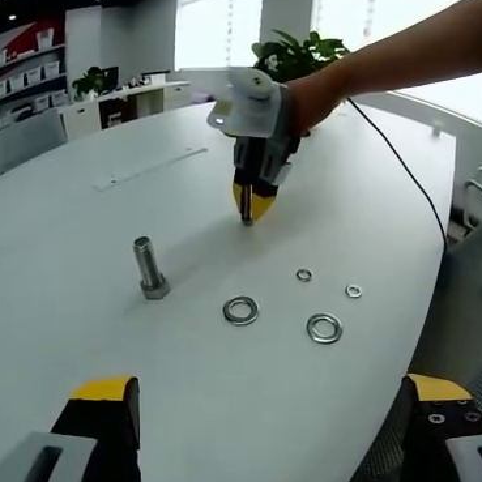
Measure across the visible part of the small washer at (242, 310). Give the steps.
Actual size ≈ 3.5 cm
Endpoints: (222, 310), (257, 310)
Size in pixels = 257 − 222 = 35 px
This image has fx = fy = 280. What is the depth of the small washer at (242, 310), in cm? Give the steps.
Depth = focal length × actual size / size in pixels = 280 × 3.5 / 35 = 28.0 cm
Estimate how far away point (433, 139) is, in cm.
113.0
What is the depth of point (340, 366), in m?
0.226
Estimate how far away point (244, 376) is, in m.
0.217
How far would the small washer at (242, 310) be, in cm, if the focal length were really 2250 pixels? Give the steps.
Depth = focal length × actual size / size in pixels = 2250 × 3.5 / 35 = 225.0 cm
